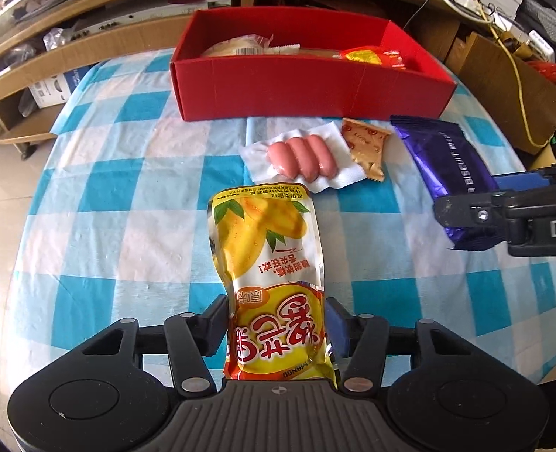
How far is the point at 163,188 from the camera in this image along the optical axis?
20.8 cm

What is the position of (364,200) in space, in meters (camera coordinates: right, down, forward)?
(0.071, -0.021, 0.219)

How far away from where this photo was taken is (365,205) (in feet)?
0.71

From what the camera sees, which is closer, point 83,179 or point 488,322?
point 488,322

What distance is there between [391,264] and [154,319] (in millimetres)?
172

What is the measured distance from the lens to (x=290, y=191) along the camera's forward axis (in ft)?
0.61

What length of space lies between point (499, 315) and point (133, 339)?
0.882 feet

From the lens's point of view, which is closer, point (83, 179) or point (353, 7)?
point (83, 179)

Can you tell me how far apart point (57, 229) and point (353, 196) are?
0.839ft

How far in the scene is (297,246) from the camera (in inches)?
6.64

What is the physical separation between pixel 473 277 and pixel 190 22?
1.294 ft

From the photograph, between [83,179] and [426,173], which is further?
[83,179]

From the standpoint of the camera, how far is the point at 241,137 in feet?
0.80

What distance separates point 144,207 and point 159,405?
7.02 inches

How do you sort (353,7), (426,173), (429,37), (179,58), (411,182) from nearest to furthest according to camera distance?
(426,173) → (179,58) → (411,182) → (353,7) → (429,37)

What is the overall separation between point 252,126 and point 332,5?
0.35 m

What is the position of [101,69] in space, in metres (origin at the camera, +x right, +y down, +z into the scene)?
(-0.276, -0.250, 0.317)

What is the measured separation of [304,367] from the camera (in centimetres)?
13.4

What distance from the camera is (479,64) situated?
358 millimetres

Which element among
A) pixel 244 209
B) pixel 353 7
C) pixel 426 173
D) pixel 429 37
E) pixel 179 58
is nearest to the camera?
pixel 426 173

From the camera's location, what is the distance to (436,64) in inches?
9.43

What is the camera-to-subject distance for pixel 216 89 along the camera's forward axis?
221 mm

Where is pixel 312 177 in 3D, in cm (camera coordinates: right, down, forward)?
(2.7, -3.8, 21.5)
